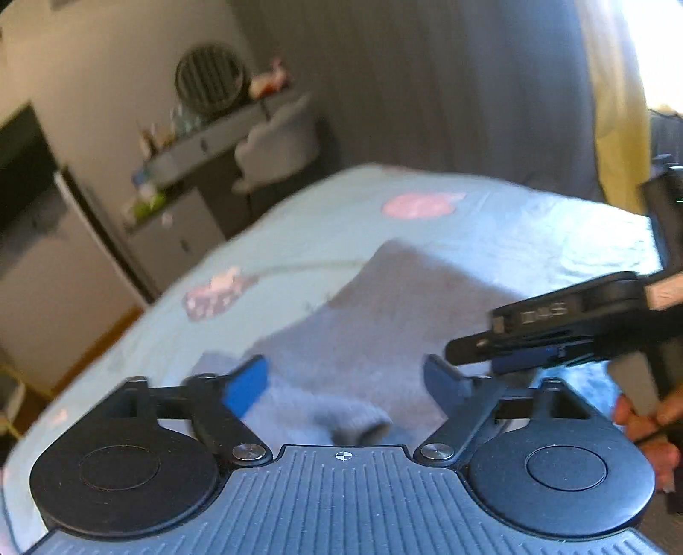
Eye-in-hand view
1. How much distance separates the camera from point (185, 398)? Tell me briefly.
8.2 cm.
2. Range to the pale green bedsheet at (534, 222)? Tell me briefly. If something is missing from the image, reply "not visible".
40.7 cm or so.
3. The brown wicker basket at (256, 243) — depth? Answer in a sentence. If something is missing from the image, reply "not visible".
not visible
